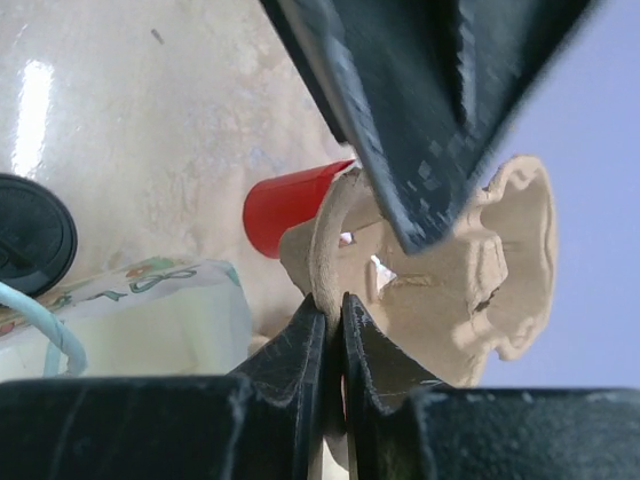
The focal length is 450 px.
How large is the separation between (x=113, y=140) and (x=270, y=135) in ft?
0.661

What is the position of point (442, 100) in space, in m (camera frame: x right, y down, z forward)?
(0.024, -0.028, 0.089)

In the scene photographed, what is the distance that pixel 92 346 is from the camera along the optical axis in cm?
24.9

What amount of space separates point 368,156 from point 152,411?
68mm

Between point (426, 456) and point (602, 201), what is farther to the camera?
point (602, 201)

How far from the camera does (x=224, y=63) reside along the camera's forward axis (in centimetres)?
56.0

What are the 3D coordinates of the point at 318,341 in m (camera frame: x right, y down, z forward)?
(0.000, 0.023, 0.100)

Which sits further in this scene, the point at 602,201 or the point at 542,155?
the point at 542,155

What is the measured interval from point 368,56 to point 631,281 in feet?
1.860

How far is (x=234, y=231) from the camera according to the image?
1.820 ft

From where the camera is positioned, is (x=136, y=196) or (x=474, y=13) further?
(x=136, y=196)

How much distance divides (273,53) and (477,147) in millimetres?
573

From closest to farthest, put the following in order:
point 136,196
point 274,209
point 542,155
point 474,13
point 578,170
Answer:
point 474,13, point 136,196, point 274,209, point 578,170, point 542,155

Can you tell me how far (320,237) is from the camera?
12.3 centimetres

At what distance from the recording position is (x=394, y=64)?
81mm

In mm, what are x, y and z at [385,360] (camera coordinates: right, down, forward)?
(13, 24, 87)

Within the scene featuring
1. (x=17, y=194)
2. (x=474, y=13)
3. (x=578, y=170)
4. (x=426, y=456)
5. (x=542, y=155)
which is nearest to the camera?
(x=426, y=456)

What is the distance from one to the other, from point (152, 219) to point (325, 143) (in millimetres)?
287

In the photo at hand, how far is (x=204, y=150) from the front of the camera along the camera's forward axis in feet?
1.752

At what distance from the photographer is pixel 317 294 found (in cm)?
12.2

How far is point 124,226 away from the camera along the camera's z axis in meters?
0.467

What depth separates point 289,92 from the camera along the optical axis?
0.627m
